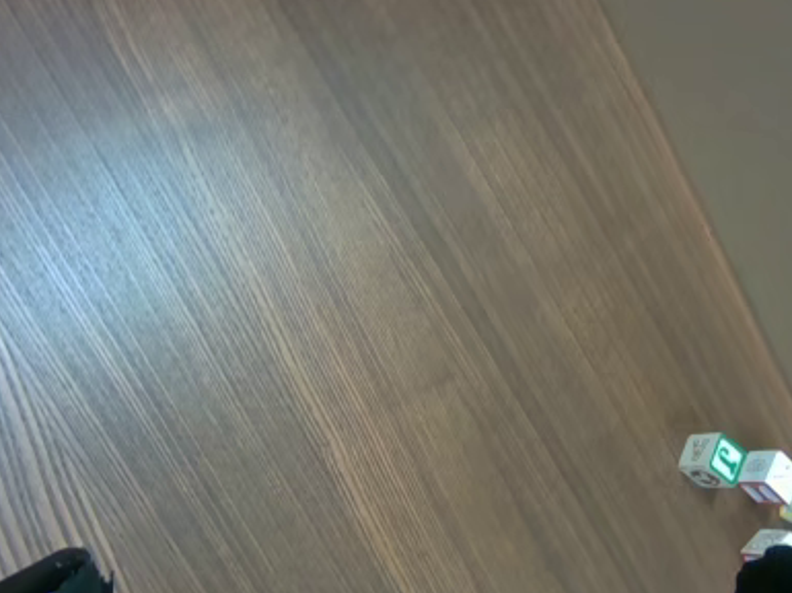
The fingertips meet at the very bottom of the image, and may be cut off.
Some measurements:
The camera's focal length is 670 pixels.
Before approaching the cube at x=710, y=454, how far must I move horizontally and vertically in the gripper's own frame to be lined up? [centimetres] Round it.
Right: 20 cm, then down: 21 cm
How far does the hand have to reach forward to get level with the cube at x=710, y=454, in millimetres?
335 mm
